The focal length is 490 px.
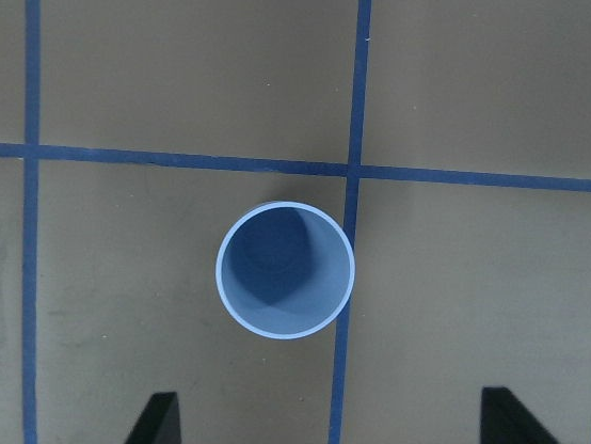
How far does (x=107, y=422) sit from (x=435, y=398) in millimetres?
265

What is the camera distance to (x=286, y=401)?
39.8cm

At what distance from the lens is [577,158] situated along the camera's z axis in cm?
40.0

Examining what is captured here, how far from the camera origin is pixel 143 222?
367 millimetres

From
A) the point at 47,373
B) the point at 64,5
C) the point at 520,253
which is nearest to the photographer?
the point at 64,5

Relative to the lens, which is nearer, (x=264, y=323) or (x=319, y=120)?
(x=264, y=323)

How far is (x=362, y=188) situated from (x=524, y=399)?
0.762 feet

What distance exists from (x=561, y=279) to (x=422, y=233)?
0.128 meters

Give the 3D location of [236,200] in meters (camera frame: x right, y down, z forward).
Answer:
(-0.045, -0.017, 0.374)

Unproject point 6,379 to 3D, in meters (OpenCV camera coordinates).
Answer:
(-0.217, 0.118, 0.370)

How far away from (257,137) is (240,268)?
99mm

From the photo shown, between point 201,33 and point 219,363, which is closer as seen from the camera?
point 201,33

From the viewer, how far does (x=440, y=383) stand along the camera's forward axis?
411 mm

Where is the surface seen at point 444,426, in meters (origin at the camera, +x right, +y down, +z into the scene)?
(0.125, 0.172, 0.417)

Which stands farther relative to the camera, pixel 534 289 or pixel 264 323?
pixel 534 289

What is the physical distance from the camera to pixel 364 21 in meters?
0.367

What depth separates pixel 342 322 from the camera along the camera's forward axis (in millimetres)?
396

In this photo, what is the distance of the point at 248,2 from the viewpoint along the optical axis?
356 millimetres

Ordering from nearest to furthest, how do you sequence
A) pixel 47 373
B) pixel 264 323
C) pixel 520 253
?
1. pixel 264 323
2. pixel 47 373
3. pixel 520 253

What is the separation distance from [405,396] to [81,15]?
38.3 centimetres

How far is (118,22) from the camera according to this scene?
0.348 metres

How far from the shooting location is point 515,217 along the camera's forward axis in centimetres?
40.1

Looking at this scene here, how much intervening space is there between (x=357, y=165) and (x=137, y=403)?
252 millimetres
